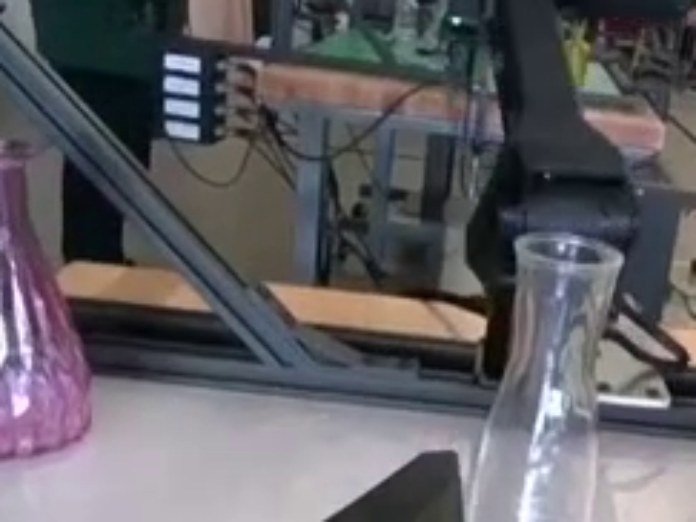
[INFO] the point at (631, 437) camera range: 52.4cm
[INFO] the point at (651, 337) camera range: 57.4cm
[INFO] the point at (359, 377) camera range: 55.0cm
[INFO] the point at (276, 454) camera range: 49.8cm
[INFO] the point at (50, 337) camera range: 49.2cm
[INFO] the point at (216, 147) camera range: 197.6cm
